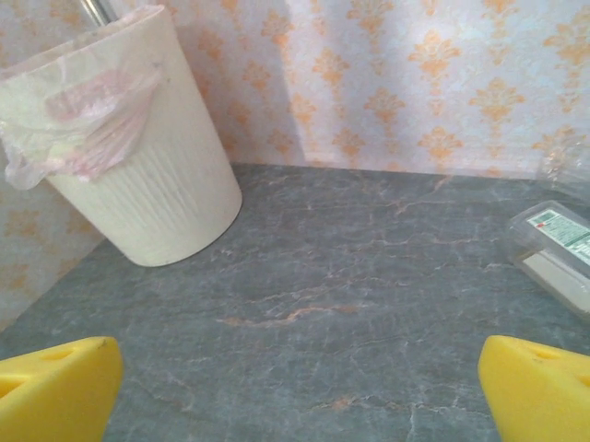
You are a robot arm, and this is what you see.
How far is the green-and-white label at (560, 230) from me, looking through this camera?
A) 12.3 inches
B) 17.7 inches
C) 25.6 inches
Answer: A
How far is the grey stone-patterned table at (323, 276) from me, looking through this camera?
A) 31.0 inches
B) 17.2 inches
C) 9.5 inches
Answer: B
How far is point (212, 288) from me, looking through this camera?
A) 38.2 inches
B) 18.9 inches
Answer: B
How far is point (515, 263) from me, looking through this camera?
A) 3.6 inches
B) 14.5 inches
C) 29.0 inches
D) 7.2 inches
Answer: B
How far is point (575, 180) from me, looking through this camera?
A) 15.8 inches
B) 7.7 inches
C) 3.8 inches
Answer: A
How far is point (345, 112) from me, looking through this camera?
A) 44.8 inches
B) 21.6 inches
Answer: B
